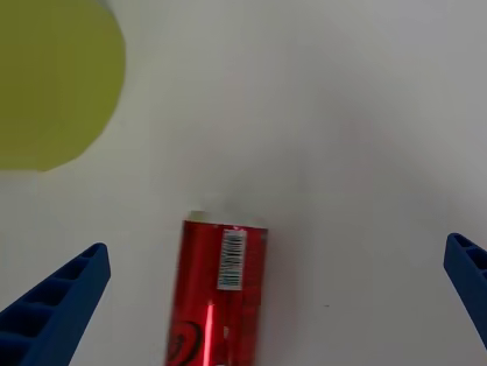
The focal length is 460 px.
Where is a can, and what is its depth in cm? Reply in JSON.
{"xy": [216, 312], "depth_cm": 24.6}
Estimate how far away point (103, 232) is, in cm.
34.3
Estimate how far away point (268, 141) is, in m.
0.312
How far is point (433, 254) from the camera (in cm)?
25.9
